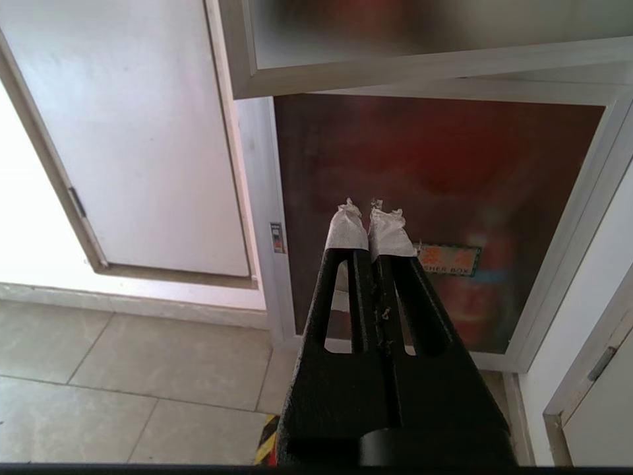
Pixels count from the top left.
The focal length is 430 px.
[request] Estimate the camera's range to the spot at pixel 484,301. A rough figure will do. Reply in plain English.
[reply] Close to 1.0 metres.
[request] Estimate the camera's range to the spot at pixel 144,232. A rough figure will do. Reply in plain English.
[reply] Close to 1.4 metres.
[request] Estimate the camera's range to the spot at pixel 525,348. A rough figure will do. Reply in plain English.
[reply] Close to 1.1 metres.
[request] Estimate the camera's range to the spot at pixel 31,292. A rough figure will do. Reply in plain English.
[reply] Close to 1.6 metres.
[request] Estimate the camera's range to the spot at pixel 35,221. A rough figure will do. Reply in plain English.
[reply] Close to 1.4 metres.
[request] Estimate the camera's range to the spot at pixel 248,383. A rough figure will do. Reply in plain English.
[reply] Close to 1.3 metres.
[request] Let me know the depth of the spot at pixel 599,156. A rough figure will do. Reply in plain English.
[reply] It's about 0.7 metres away.
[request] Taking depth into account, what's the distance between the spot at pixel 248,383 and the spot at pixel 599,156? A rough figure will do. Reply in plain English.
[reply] ~1.1 metres
